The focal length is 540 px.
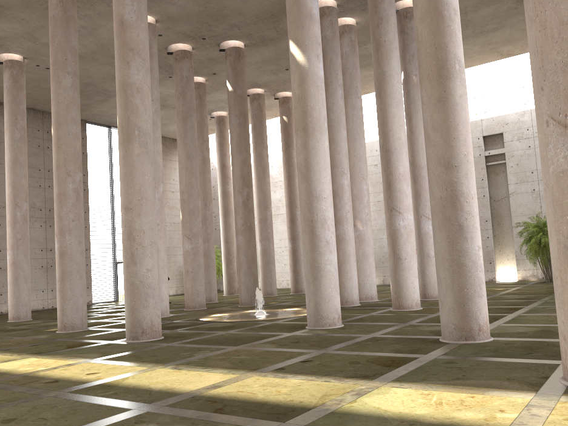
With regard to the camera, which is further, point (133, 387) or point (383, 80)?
point (383, 80)

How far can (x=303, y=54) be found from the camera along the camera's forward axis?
1274 centimetres

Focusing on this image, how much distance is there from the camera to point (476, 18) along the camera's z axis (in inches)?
826

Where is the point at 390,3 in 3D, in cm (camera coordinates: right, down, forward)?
(315, -618, 1600)

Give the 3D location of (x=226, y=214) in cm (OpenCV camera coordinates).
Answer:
(-327, 7, 3053)

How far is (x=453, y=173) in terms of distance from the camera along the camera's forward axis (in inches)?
362

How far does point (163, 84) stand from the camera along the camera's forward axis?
25.9 meters

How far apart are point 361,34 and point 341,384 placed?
1803cm

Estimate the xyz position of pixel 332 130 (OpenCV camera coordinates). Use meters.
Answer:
(1.65, -2.78, 18.30)

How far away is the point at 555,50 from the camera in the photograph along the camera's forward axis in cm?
589

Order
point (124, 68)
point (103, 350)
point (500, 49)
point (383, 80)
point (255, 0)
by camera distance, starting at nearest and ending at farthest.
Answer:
1. point (103, 350)
2. point (124, 68)
3. point (383, 80)
4. point (255, 0)
5. point (500, 49)

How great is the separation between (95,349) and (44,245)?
18979 millimetres

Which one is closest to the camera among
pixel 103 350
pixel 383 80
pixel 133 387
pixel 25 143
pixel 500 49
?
pixel 133 387

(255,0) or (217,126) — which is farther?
(217,126)

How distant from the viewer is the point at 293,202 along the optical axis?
91.2 feet

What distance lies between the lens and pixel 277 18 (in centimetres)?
1987

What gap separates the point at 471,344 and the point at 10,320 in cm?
1793

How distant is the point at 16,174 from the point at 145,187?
1138cm

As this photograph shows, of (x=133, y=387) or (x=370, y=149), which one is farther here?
(x=370, y=149)

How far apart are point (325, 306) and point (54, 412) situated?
23.4 feet

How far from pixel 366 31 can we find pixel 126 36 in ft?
38.5

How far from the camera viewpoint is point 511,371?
660cm

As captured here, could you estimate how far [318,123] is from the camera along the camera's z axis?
1261 cm
